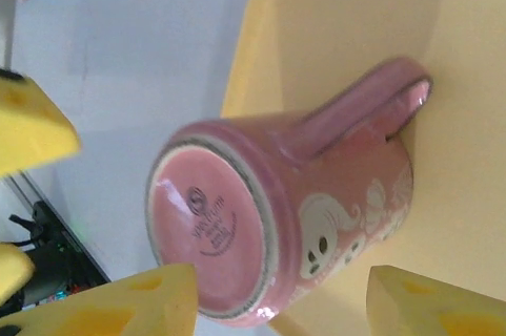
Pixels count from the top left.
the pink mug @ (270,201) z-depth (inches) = 5.7
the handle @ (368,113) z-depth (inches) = 6.7
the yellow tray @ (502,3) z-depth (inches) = 7.6
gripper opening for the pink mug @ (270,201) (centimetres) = 6.9
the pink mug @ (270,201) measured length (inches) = 5.4
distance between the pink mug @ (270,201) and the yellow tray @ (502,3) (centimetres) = 14.6
